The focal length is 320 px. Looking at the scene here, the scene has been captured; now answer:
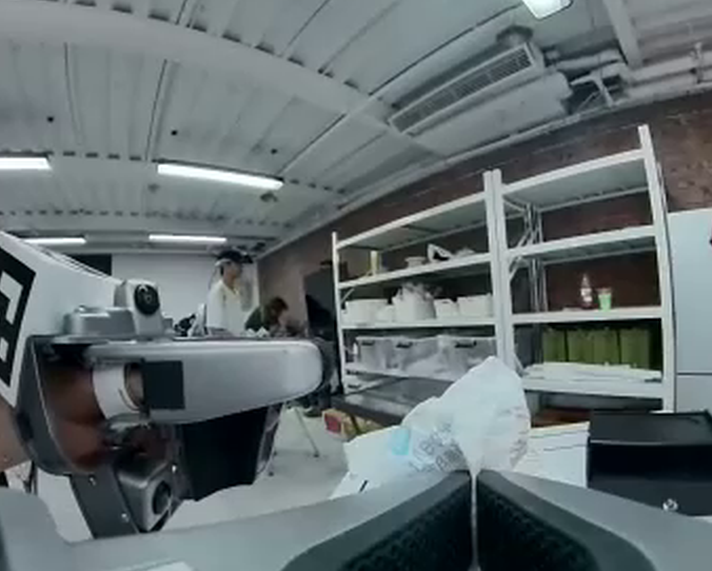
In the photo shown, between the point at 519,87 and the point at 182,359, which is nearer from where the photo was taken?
the point at 182,359

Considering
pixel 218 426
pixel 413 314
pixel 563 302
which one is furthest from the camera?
pixel 413 314

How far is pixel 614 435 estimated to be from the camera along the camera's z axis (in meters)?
0.386

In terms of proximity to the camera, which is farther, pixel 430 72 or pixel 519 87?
pixel 430 72

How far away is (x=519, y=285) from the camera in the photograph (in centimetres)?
231.8

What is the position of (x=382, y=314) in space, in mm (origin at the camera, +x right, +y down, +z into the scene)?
(232, 269, 2943)

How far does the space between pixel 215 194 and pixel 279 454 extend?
11.432 ft

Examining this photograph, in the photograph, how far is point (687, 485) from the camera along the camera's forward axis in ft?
0.695

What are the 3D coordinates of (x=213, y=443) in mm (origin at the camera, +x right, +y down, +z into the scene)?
(-81, 82, 167)

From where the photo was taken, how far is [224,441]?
0.551 feet

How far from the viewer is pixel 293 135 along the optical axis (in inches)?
125.69

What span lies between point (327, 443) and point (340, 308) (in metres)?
1.354

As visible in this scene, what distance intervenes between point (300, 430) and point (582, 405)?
103.28 inches

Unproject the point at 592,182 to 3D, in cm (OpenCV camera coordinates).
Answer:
(141.1, -69.4, 156.1)

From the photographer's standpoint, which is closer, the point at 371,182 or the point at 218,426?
the point at 218,426

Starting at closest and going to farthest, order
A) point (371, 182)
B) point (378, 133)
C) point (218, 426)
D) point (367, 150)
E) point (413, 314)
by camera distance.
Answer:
point (218, 426), point (413, 314), point (378, 133), point (367, 150), point (371, 182)

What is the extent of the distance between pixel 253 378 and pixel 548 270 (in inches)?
100.09

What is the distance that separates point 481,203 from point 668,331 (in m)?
1.486

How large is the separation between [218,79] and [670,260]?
3227 mm

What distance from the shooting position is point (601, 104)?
169.2cm

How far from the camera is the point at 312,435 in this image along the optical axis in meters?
2.952

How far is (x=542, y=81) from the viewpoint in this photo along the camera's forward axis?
168.0 cm

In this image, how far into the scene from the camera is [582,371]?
1.494 m
